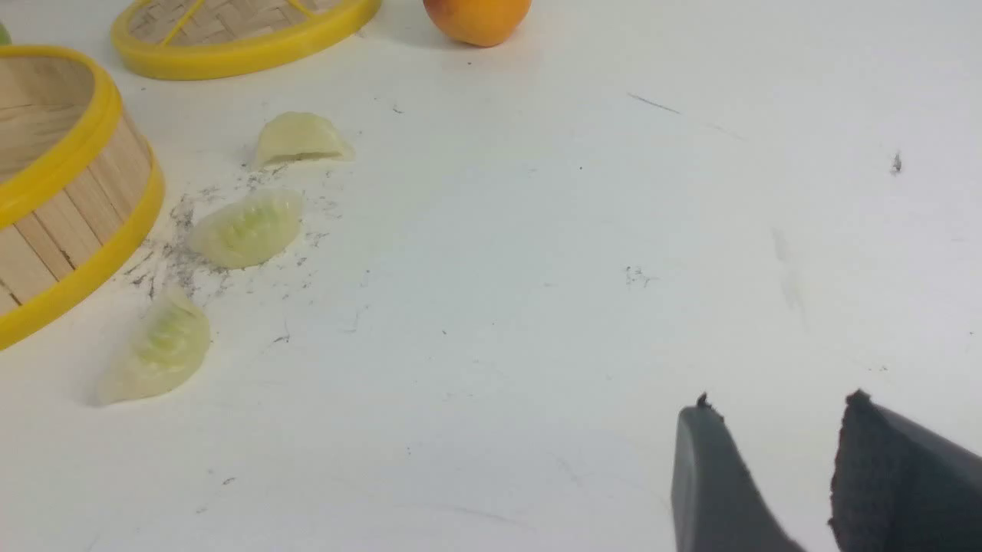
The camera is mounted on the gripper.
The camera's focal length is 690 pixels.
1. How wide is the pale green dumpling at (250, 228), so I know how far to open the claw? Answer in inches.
1.3 inches
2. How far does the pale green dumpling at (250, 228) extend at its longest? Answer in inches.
Approximately 2.2 inches.
